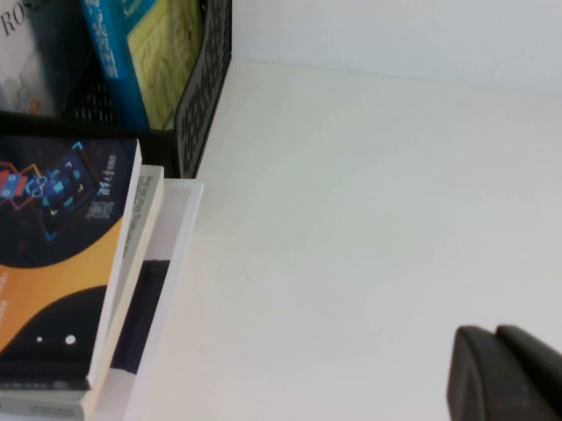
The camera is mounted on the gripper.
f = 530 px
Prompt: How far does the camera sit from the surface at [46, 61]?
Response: 47.4 cm

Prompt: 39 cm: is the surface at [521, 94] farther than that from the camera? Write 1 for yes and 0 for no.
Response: 1

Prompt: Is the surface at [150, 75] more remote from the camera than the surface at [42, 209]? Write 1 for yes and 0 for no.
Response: 1

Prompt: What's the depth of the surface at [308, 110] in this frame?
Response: 57.2 cm

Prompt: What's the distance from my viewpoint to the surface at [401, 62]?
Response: 61.1 cm

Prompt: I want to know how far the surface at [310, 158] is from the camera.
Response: 52.1 cm

